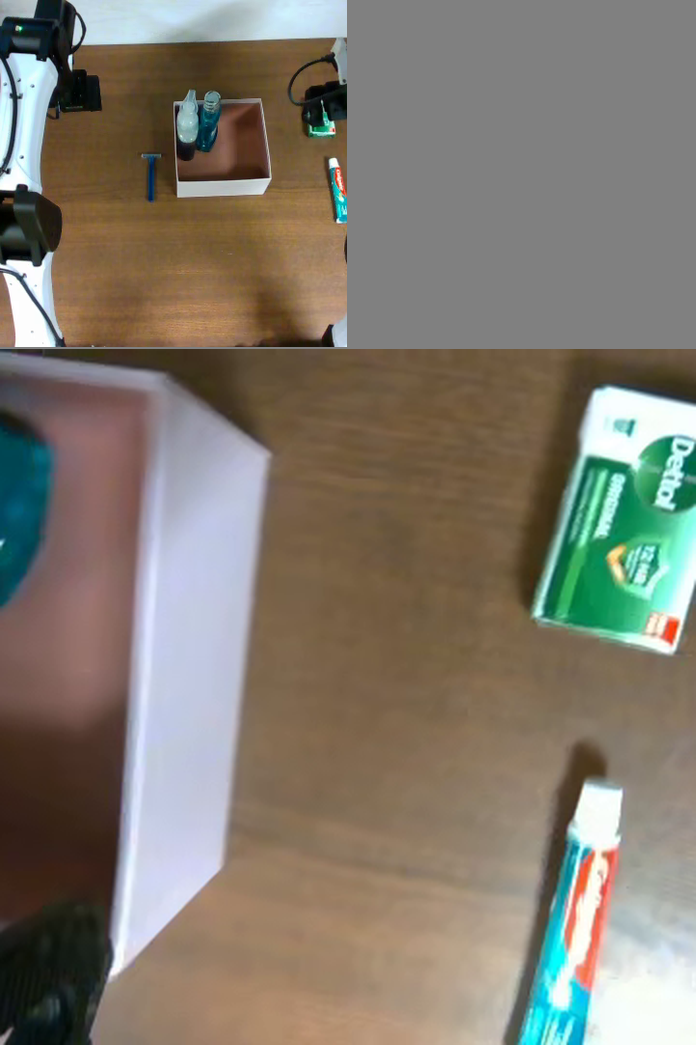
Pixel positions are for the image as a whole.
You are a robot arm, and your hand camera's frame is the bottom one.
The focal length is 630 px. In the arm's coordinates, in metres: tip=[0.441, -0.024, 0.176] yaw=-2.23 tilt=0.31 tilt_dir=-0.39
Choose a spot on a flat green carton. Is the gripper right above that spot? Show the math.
Flat green carton: pixel (640, 520)
Going straight down, the gripper lands at: (445, 722)
Offset right in the picture ≈ 0.071 m
Offset up in the picture ≈ 0.083 m
Picture right, in the arm's axes = (cos(yaw), sin(yaw)) = (cos(-2.23), sin(-2.23)) = (-0.612, -0.790)
Picture up, in the arm's axes = (-sin(yaw), cos(yaw)) = (0.790, -0.612)
Move = offset right × picture right + offset up × picture up = 0.071 × (-0.612, -0.790) + 0.083 × (0.790, -0.612) = (0.022, -0.107) m
Goal = tip + move = (0.441, -0.024) + (0.022, -0.107) = (0.463, -0.131) m
Distance to move = √(0.022² + (-0.107)²) = 0.109 m
Lined up (within 0.02 m)? 0.109 ≥ 0.02, so no
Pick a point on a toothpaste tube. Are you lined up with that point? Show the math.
Toothpaste tube: pixel (578, 917)
Going straight down, the gripper lands at: (445, 722)
Offset right in the picture ≈ 0.058 m
Offset up in the picture ≈ -0.079 m
Picture right, in the arm's axes = (cos(yaw), sin(yaw)) = (cos(-2.23), sin(-2.23)) = (-0.612, -0.790)
Picture up, in the arm's axes = (-sin(yaw), cos(yaw)) = (0.790, -0.612)
Move = offset right × picture right + offset up × picture up = 0.058 × (-0.612, -0.790) + (-0.079) × (0.790, -0.612) = (-0.098, 0.003) m
Goal = tip + move = (0.441, -0.024) + (-0.098, 0.003) = (0.343, -0.021) m
Distance to move = √((-0.098)² + 0.003²) = 0.098 m
Lined up (within 0.02 m)? 0.098 ≥ 0.02, so no
